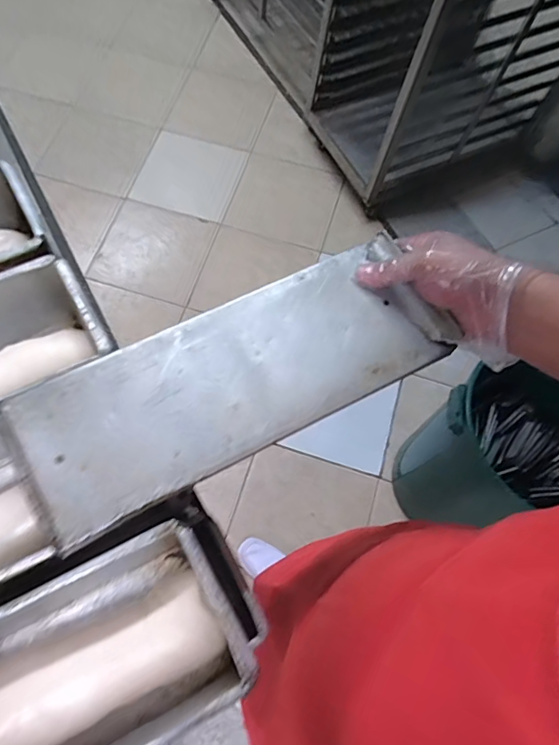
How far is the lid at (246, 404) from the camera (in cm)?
39.5
